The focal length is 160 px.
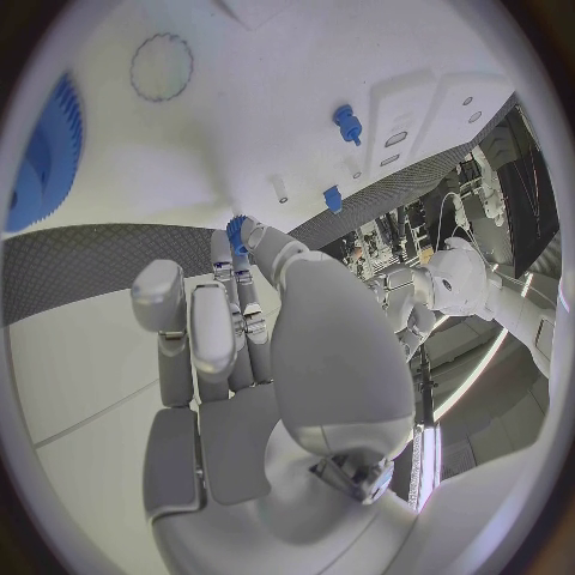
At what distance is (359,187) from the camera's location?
8.17 inches

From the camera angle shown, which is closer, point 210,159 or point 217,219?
point 210,159

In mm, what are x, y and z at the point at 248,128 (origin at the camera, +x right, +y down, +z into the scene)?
(-18, -70, 72)

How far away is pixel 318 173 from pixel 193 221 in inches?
4.83

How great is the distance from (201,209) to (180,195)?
27 mm

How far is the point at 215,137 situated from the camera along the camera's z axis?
0.220 ft

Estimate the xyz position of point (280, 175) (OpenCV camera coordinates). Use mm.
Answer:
(-1, -76, 126)

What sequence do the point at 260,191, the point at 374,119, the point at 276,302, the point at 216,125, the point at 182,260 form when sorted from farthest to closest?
the point at 276,302, the point at 182,260, the point at 260,191, the point at 374,119, the point at 216,125

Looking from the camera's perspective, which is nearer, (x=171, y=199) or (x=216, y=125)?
(x=216, y=125)

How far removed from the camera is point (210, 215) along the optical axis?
133 millimetres

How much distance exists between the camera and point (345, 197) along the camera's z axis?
8.97 inches

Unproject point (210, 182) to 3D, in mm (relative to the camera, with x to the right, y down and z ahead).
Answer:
(-49, -57, 96)

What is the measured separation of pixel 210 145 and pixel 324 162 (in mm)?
101

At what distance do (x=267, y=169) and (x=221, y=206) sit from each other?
0.158 feet

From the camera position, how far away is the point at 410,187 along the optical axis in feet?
0.980

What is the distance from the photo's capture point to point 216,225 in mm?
157

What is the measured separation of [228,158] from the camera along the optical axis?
85mm

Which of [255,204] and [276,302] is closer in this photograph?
[255,204]

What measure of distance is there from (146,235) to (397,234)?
858mm

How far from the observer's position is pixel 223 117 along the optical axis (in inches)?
2.34

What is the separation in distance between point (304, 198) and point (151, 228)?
0.169 meters

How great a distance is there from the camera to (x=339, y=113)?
0.078 metres

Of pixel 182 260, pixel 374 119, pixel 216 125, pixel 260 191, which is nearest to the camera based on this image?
pixel 216 125
